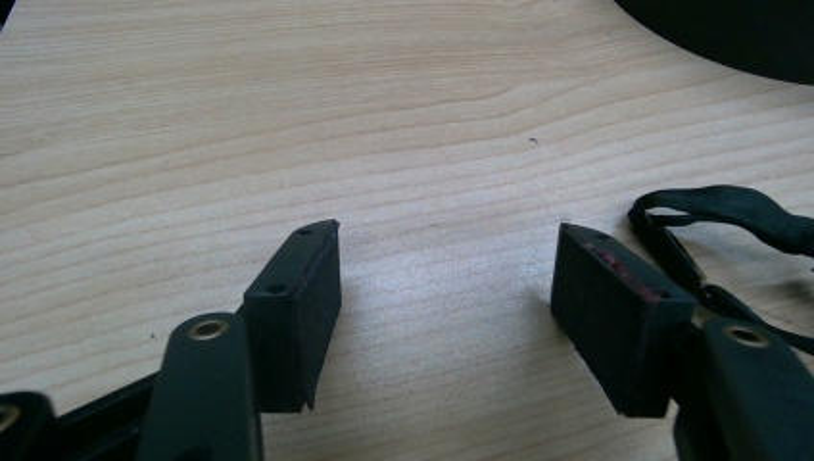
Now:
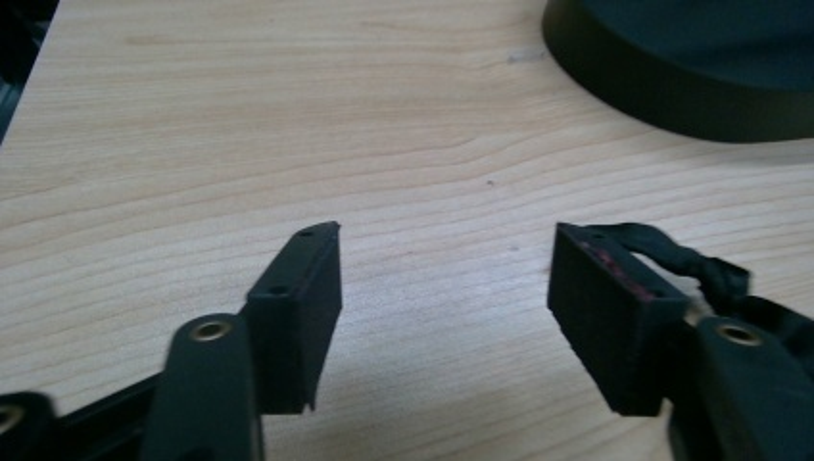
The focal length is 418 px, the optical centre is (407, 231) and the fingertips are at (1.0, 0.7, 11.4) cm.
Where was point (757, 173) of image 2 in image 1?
out of view
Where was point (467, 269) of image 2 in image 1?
[506, 246]
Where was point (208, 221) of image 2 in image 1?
[194, 189]
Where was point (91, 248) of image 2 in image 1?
[58, 221]
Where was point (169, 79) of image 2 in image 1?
[157, 28]
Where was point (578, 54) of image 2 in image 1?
out of view
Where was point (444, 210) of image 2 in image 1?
[477, 173]
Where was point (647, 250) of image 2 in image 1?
[747, 220]
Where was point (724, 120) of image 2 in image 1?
out of view
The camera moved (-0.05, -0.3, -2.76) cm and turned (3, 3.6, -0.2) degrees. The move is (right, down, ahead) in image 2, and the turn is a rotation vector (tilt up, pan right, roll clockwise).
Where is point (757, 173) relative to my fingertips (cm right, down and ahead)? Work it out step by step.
Same point in image 1: out of view, so can't triangulate
Depth by eye ≈ 18.3 cm
Right of the camera ≈ 15.5 cm
Down from the camera ≈ -2.5 cm
From the fingertips = (right, down, depth) − fingertips = (15.5, -2.5, 18.3) − (1.0, 0.7, 11.4) = (14.5, -3.2, 6.9) cm
Between the fingers? no
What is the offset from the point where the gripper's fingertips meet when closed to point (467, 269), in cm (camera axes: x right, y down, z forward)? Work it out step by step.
Same point in image 1: (506, 246)
Lens distortion: small
With the camera's turn undone = (506, 246) rotated by (-3, -3.6, 0.2) degrees = (479, 268)
Disparity in x = 479 − 467 = 12 px
Pixels from centre = 479 − 407 = 72 px
Depth = (focal length × move right − pixels from centre × move ahead) / disparity = (418 × (-0.05) − 72 × (-2.76)) / 12 = (-20.9 − (-198.72)) / 12 = 177.82 / 12 = 14.8 cm
Right of the camera = (x − centre x) × depth / focal length = (467 − 407) × 14.8 / 418 = 2.1 cm
Down from the camera = (y − centre y) × depth / focal length = (269 − 231) × 14.8 / 418 = 1.3 cm
From the fingertips = (right, down, depth) − fingertips = (2.1, 1.3, 14.8) − (1.0, 0.7, 11.4) = (1.1, 0.6, 3.4) cm
Between the fingers? no
